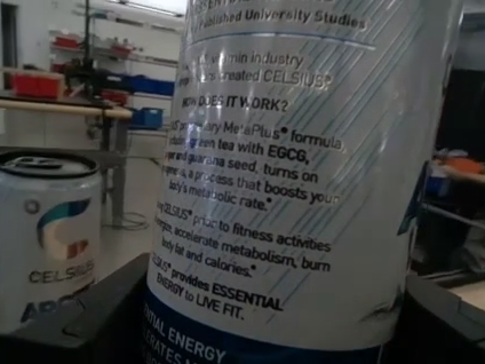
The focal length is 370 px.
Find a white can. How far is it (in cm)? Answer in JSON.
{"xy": [308, 101], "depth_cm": 6.3}
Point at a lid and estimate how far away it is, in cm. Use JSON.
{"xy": [48, 165], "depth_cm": 19.9}
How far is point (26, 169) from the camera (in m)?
0.186
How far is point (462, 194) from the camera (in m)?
3.049
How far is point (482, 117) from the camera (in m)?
3.975
